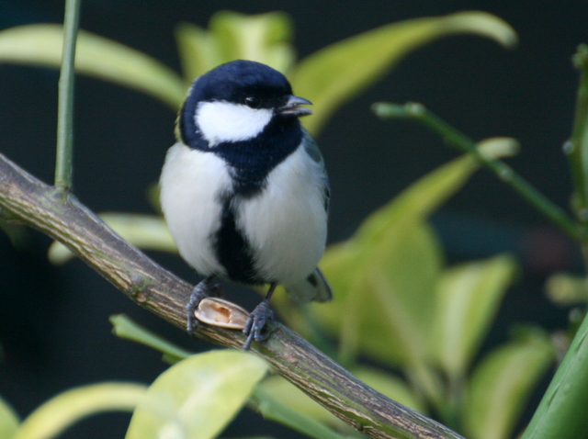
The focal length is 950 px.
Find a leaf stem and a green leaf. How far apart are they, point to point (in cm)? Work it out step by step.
Leaf stem: pixel (490, 164), depth ≈ 28.0 cm
Green leaf: pixel (378, 58), depth ≈ 31.8 cm
Gap across the image ≈ 4.8 cm
Depth gap = 31.8 - 28.0 = 3.8 cm
Straight-line distance = √(gap across the image² + depth gap²) = √(4.8² + 3.8²) = 6.1 cm
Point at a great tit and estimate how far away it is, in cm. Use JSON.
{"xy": [248, 189], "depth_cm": 31.2}
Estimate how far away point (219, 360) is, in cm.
19.7
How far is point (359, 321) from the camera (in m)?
0.334
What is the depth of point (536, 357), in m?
0.343
